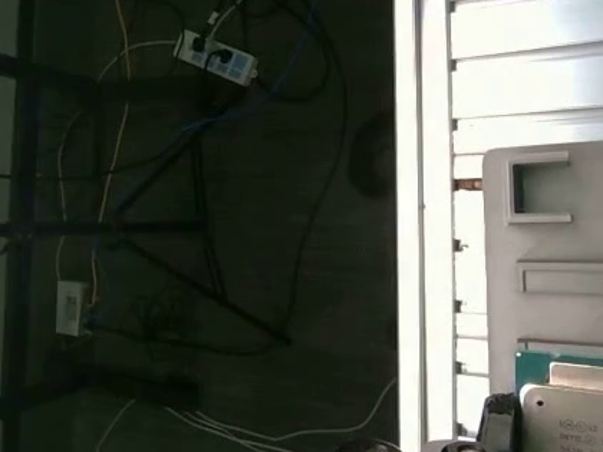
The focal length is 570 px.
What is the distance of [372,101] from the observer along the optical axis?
1099mm

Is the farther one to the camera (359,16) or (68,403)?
(68,403)

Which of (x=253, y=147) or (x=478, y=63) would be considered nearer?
(x=478, y=63)

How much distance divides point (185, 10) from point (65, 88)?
1.208 ft

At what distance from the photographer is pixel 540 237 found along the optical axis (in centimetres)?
32.1

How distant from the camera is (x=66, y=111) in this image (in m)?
1.34

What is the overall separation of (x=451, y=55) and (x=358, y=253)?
77.9 cm

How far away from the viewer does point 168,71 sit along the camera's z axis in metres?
1.24

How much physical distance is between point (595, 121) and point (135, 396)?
116.6 centimetres

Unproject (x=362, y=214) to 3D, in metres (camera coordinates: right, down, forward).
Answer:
(0.114, -0.023, 1.104)

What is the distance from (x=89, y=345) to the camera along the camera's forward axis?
1.33 meters

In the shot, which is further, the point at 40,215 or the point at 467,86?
the point at 40,215

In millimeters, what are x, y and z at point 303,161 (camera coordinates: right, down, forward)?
(3, -130, 1144)

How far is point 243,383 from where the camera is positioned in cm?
118.4

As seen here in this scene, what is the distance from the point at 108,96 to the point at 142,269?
0.41 m

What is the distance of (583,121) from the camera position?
1.065 ft

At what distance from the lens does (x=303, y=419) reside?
1.14 metres

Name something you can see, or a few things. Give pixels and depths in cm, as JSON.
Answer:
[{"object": "grey tray", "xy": [596, 211], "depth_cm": 31.5}, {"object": "dark floor", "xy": [280, 277], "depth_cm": 115.7}, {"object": "ribbed metal counter", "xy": [553, 17], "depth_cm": 32.9}]
